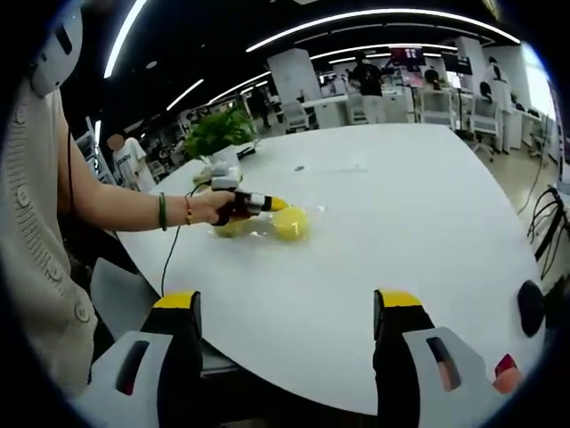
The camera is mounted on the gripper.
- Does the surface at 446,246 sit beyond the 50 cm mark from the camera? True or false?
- false
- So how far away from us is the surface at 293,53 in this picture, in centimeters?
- Close to 429.4 cm.
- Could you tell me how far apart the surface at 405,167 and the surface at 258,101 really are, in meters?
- Roughly 5.604 m.
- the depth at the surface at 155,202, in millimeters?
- Its depth is about 308 mm.
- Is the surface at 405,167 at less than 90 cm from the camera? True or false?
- true
